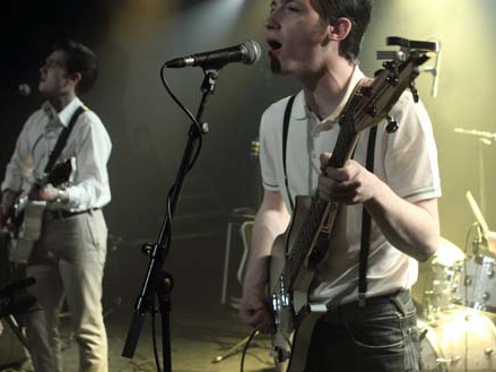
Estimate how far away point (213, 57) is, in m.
2.221
